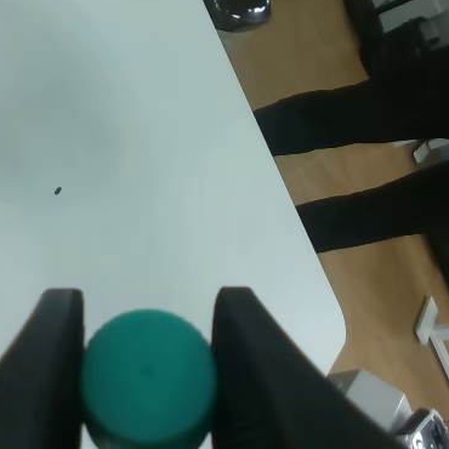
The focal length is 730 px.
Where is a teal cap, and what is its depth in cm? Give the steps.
Pixel: (148, 378)
Opposite edges: (81, 379), (215, 379)
Size in the image = 215 - 81 = 134 px
Real size ≈ 1.9 cm
Depth = focal length * real size / size in the image = 730 * 1.9 / 134 = 10.4 cm
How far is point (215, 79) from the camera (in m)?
0.650
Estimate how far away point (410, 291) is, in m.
3.055
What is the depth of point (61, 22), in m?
0.498
